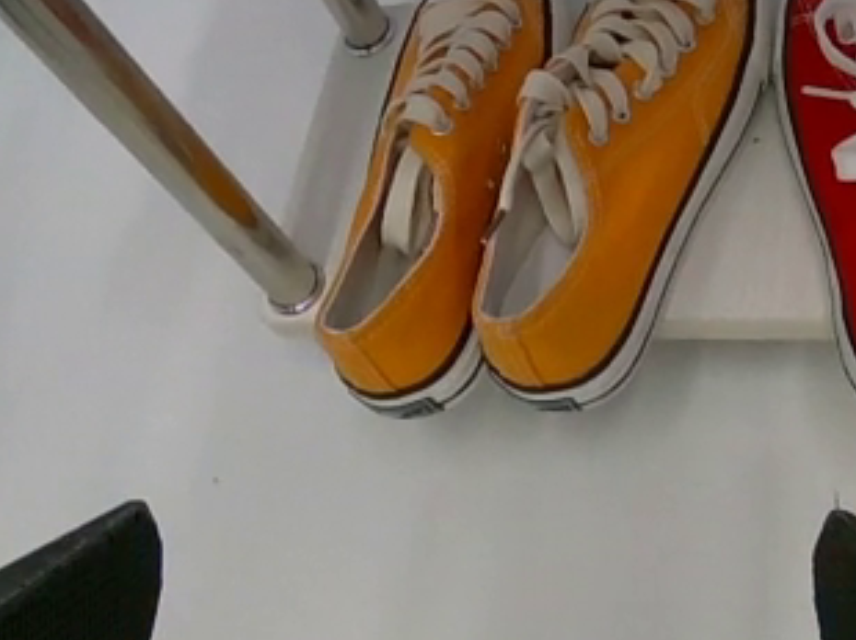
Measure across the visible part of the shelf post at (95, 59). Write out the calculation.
True size ~ 2.3 cm
Opposite edges: (68, 85), (116, 40)
Size in the image = sqrt((116 - 68)**2 + (85 - 40)**2) = 66 px
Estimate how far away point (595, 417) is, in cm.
51.0
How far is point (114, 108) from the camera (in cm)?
38.5
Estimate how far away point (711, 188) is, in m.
0.451
